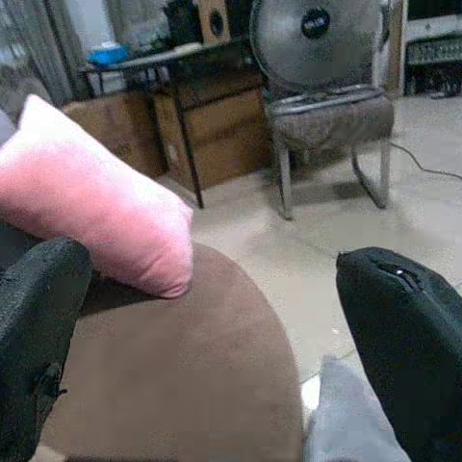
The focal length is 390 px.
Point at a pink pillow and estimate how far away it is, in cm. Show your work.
Pixel: (53, 182)
Edge pixels: (1, 148), (191, 251)
Span in the image = sqrt((191 - 1)^2 + (251 - 148)^2) = 216 px
Physical span ≈ 35.1 cm
Distance = focal length * physical span / span in the image = 390 * 35.1 / 216 = 63.4 cm
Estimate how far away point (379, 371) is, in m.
0.084
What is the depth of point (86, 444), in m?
0.480
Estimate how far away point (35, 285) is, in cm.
7.3
